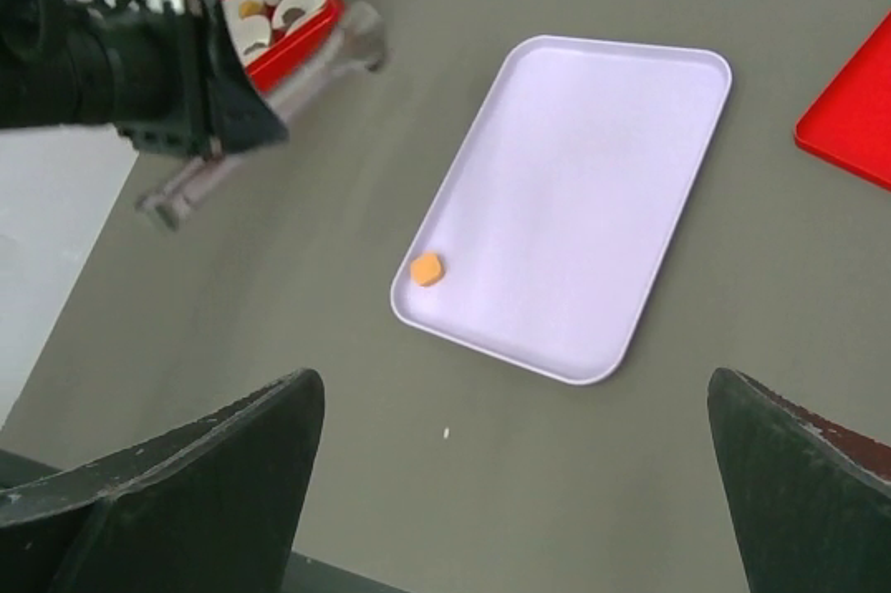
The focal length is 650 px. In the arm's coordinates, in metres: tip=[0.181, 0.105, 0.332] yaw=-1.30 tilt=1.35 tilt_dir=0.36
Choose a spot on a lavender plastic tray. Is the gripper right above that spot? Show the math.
Lavender plastic tray: at (553, 216)
Where the gripper would land: (693, 530)
Error right in the image ~ -0.089 m
Error up in the image ~ 0.255 m
Image right, in the arm's axes = (cos(yaw), sin(yaw)) = (cos(-1.30), sin(-1.30)) = (0.267, -0.964)
Image up, in the arm's axes = (-sin(yaw), cos(yaw)) = (0.964, 0.267)
Move = error right * image right + error up * image up = -0.089 * (0.267, -0.964) + 0.255 * (0.964, 0.267) = (0.222, 0.154) m
New position = tip + move = (0.181, 0.105) + (0.222, 0.154) = (0.403, 0.259) m
Distance to move = sqrt(0.222**2 + 0.154**2) = 0.270 m
Lined up (within 0.02 m)? 0.270 >= 0.02, so no
